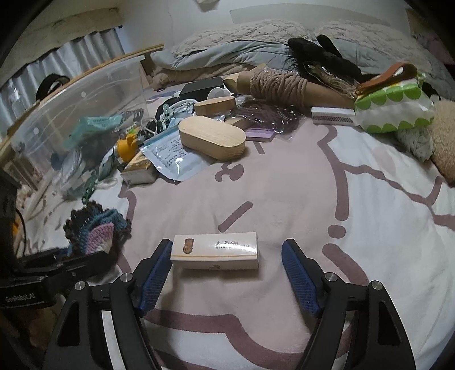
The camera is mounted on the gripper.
how wide would u say the white matchbox is
Options: 10 centimetres | 2 centimetres | 5 centimetres | 1 centimetre
2 centimetres
Of the oval wooden box and the white matchbox, which one is farther from the camera?
Options: the oval wooden box | the white matchbox
the oval wooden box
